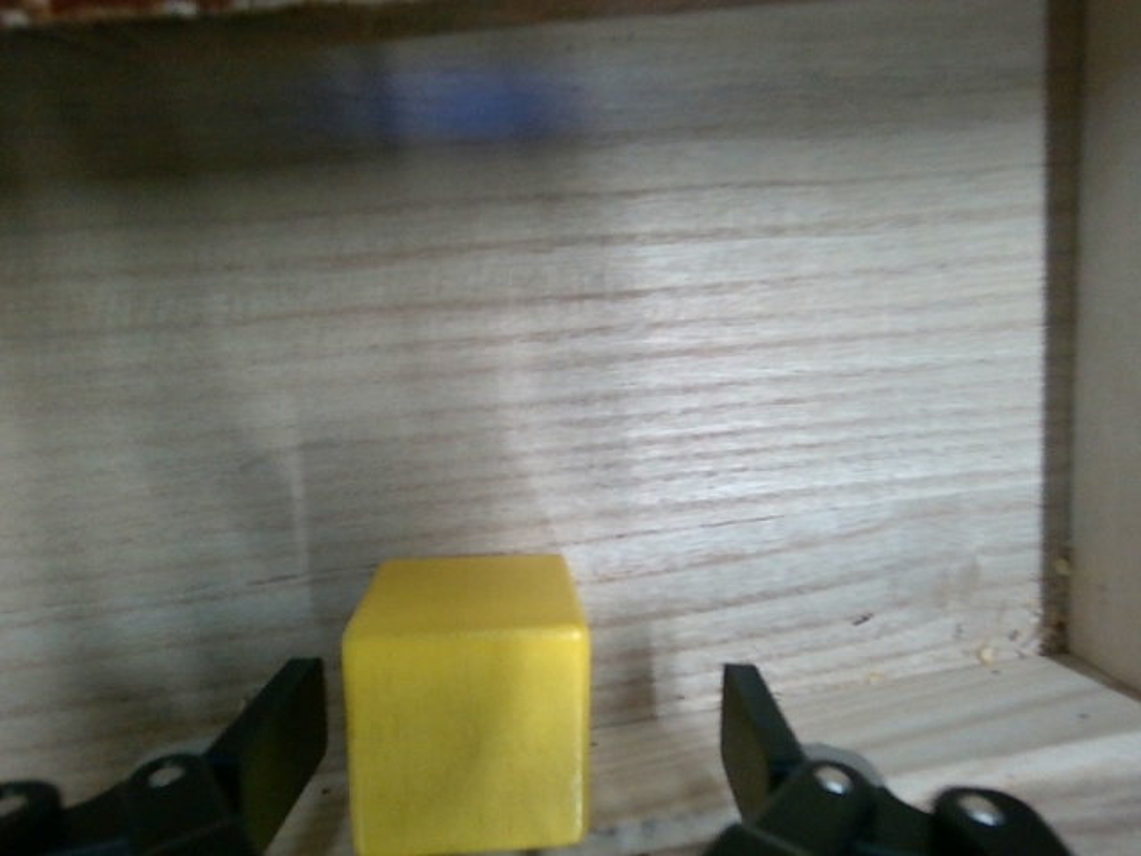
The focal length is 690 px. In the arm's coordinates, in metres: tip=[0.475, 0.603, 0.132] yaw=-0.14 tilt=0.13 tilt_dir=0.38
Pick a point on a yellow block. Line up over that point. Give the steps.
Yellow block: at (466, 650)
Going straight down, the gripper lands at: (529, 681)
Offset right in the picture ≈ -0.013 m
Offset up in the picture ≈ 0.020 m
Picture right, in the arm's axes = (cos(yaw), sin(yaw)) = (cos(-0.14), sin(-0.14)) = (0.990, -0.140)
Picture up, in the arm's axes = (-sin(yaw), cos(yaw)) = (0.140, 0.990)
Move = offset right · picture right + offset up · picture up = -0.013 · (0.990, -0.140) + 0.020 · (0.140, 0.990) = (-0.010, 0.022) m
New position = tip + move = (0.475, 0.603) + (-0.010, 0.022) = (0.465, 0.625) m
Length of the move = √((-0.010)² + 0.022²) = 0.024 m
Lined up to begin with (within 0.02 m)? 0.024 ≥ 0.02, so no
